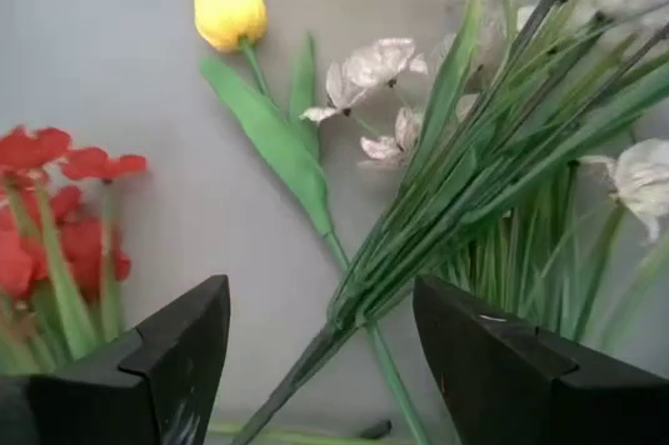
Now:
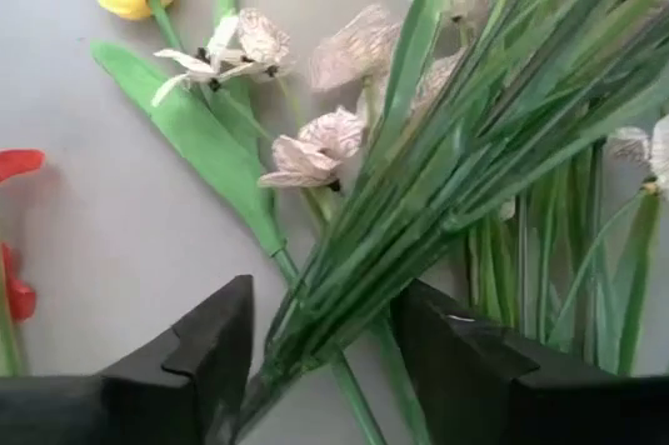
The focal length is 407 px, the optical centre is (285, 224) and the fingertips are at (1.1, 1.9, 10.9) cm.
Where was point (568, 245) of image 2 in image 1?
[548, 237]
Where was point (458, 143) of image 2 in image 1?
[474, 159]
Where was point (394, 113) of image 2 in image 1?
[428, 136]
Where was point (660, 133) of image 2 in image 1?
[624, 159]
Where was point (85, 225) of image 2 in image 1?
[172, 212]
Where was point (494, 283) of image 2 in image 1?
[494, 261]
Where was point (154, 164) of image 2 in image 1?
[231, 167]
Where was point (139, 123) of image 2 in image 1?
[226, 130]
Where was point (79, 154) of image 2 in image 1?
[174, 157]
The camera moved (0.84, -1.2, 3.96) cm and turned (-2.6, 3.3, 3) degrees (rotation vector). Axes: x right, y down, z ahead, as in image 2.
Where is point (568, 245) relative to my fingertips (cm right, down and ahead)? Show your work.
Same point in image 1: (548, 237)
Lens distortion: small
Without the rotation = (548, 237) rotated by (2.6, -3.3, -3) degrees = (516, 206)
Parallax in x = 516 − 568 = -52 px
Pixels from centre = 516 − 285 = 231 px
Depth = (focal length × move right − pixels from centre × move ahead) ÷ parallax = (407 × 0.84 − 231 × 3.96) ÷ (-52) = (341.88 − 914.76) ÷ (-52) = -572.88 ÷ (-52) = 11.0 cm
Right of the camera = (x − centre x) × depth ÷ focal length = (568 − 285) × 11.0 ÷ 407 = 7.6 cm
Down from the camera = (y − centre y) × depth ÷ focal length = (245 − 224) × 11.0 ÷ 407 = 0.6 cm
From the fingertips = (right, down, depth) − fingertips = (7.6, 0.6, 11.0) − (1.1, 1.9, 10.9) = (6.5, -1.3, 0.1) cm
Between the fingers? no
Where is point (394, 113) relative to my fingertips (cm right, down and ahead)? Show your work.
Same point in image 1: (428, 136)
Lens distortion: small
Without the rotation = (428, 136) rotated by (2.6, -3.3, -3) degrees = (398, 112)
Parallax in x = 398 − 394 = 4 px, too small to triangulate
Depth by eye ≈ 10.5 cm
Right of the camera = (x − centre x) × depth ÷ focal length = (394 − 285) × 10.5 ÷ 407 = 2.8 cm
Down from the camera = (y − centre y) × depth ÷ focal length = (113 − 224) × 10.5 ÷ 407 = -2.9 cm
From the fingertips = (right, down, depth) − fingertips = (2.8, -2.9, 10.5) − (1.1, 1.9, 10.9) = (1.7, -4.8, -0.4) cm
Between the fingers? no
